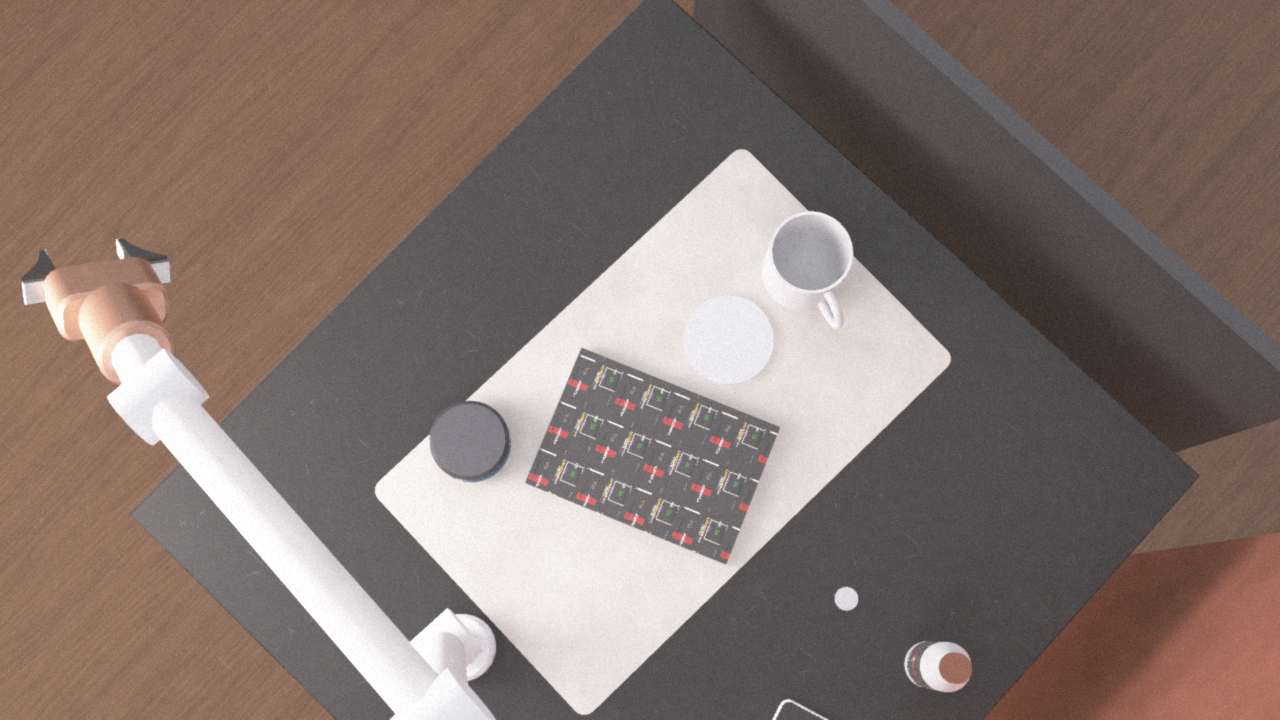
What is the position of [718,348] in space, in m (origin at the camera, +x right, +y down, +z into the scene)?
(0.085, -0.013, 1.762)

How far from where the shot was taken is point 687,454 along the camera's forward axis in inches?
68.33

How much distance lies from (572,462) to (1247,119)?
1527 millimetres

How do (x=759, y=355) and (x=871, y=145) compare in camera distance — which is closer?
(x=759, y=355)

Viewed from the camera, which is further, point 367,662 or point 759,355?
point 759,355

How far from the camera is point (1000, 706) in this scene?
86.07 inches

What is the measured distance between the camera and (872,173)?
2.059 meters

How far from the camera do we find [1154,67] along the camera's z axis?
8.858 feet

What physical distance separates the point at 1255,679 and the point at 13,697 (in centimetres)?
187.8

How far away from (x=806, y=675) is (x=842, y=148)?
0.708 meters

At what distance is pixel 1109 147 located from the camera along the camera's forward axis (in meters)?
2.677

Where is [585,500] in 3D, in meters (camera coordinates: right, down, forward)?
(-0.058, 0.150, 1.727)

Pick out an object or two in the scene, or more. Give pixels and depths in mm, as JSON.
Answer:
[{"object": "book", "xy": [653, 455], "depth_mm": 1735}, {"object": "mug", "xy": [808, 264], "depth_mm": 1778}]

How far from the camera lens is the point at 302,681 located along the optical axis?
67.13 inches

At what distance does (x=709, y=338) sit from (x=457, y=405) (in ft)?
0.926

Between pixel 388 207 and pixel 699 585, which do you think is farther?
pixel 388 207

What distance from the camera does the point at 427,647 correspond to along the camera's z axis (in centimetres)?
143.7

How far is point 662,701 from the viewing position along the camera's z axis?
1.705 metres
